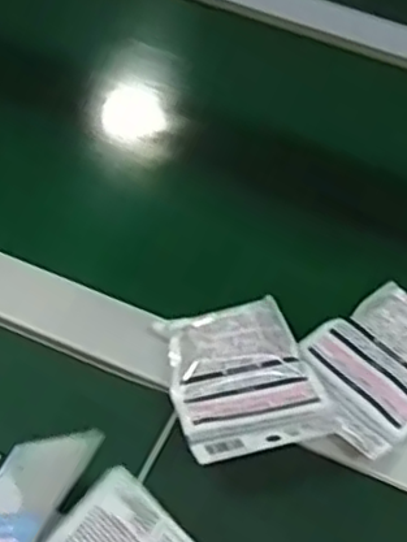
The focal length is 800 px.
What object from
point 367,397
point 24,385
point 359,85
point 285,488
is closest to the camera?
point 285,488

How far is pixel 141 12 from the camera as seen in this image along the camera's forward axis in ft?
3.597

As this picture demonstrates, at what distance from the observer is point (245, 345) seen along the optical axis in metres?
0.531

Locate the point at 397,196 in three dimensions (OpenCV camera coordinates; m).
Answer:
(0.215, -0.082, 0.887)

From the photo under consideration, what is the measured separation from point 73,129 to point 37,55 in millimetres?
117

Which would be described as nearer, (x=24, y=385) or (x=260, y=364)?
(x=260, y=364)

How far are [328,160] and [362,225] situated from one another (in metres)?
0.082

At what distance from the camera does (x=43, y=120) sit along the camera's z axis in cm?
114.7

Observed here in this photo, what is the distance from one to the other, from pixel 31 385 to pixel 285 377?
1.034 feet

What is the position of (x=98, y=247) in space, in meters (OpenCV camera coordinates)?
(-0.158, -0.035, 1.214)

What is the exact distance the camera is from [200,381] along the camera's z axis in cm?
52.2

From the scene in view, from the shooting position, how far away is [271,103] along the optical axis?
0.894 metres

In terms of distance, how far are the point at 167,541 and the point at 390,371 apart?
0.211m

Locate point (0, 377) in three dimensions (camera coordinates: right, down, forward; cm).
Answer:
(-18.7, 9.9, 74.5)

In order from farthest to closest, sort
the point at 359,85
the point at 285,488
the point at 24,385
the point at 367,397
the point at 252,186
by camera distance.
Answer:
the point at 252,186 > the point at 359,85 > the point at 24,385 > the point at 367,397 > the point at 285,488

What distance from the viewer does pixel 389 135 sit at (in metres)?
0.869

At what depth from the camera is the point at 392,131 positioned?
866mm

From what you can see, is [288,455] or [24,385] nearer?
[288,455]

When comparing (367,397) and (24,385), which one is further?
(24,385)

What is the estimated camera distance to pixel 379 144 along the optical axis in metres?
0.876

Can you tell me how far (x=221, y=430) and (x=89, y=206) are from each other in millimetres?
748

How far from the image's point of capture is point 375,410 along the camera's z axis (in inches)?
20.96

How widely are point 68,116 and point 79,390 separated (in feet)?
1.695
